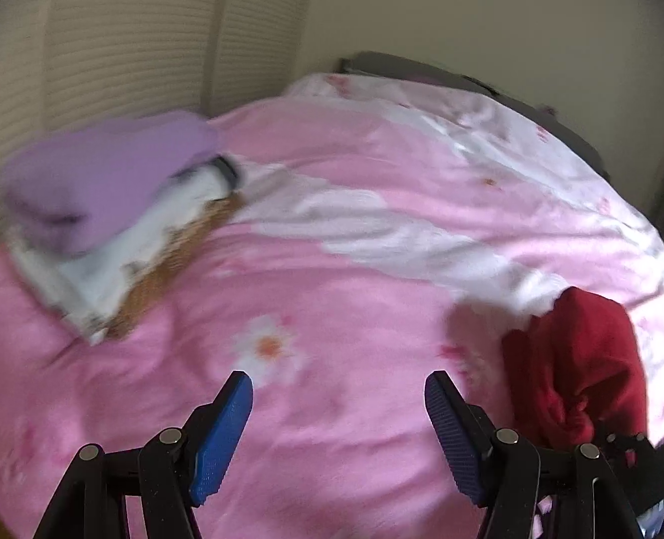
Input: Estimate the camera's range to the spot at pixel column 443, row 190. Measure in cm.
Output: Estimated at 46.5 centimetres.
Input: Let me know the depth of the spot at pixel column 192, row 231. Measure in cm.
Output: About 30.2 centimetres.
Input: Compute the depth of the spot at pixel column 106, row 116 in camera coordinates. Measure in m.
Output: Roughly 0.747 metres.
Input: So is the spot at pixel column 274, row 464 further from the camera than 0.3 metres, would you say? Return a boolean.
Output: false
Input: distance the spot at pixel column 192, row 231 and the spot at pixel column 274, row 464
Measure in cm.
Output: My estimate is 24.4 centimetres.
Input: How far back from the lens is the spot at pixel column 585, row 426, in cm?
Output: Around 15.2 centimetres.
